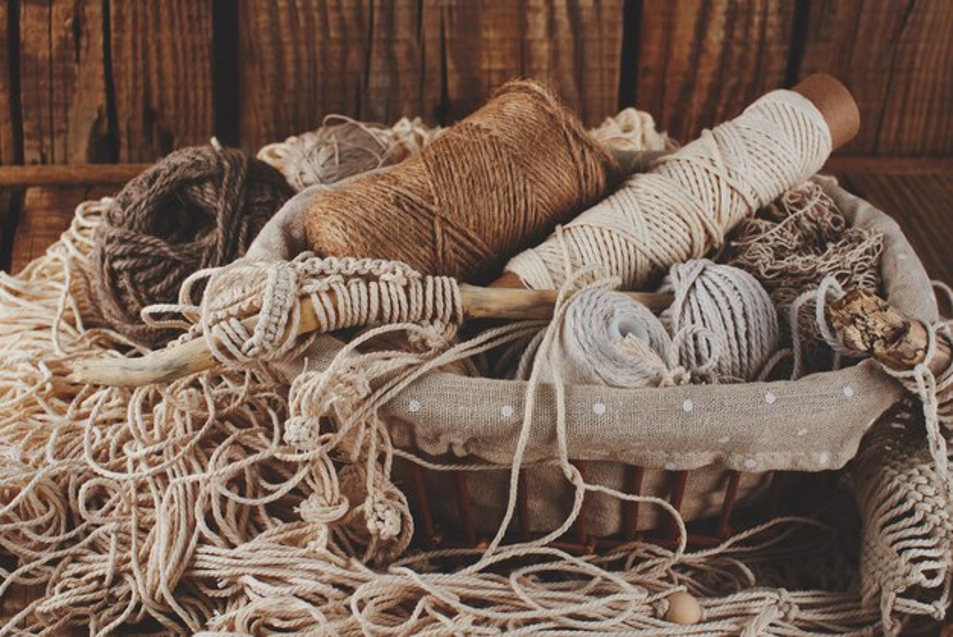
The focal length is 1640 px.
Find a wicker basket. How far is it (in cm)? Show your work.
Position in the image: (682, 485)
Edges: (417, 517), (933, 316)
Apparent span = sqrt((933 - 417)^2 + (517 - 316)^2) = 554 px
Physical span ≈ 31.0 cm
Depth = focal length * physical span / apparent span = 1640 * 31.0 / 554 = 91.8 cm
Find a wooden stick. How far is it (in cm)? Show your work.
Position in the image: (309, 322)
Edges: (76, 377), (666, 294)
Apparent span = sqrt((666 - 76)^2 + (377 - 294)^2) = 596 px
Physical span ≈ 32.2 cm
Depth = focal length * physical span / apparent span = 1640 * 32.2 / 596 = 88.6 cm
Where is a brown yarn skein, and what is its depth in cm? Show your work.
Position in the image: (469, 191)
Edges: (314, 249), (600, 145)
Apparent span = sqrt((600 - 314)^2 + (249 - 145)^2) = 304 px
Physical span ≈ 18.8 cm
Depth = focal length * physical span / apparent span = 1640 * 18.8 / 304 = 101.4 cm
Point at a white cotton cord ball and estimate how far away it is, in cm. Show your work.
Position in the image: (612, 345)
Edges: (530, 354), (675, 357)
Apparent span = sqrt((675 - 530)^2 + (357 - 354)^2) = 145 px
Physical span ≈ 7.9 cm
Depth = focal length * physical span / apparent span = 1640 * 7.9 / 145 = 89.4 cm
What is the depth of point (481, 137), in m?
1.023
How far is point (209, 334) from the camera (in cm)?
87.5
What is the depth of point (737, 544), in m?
0.965
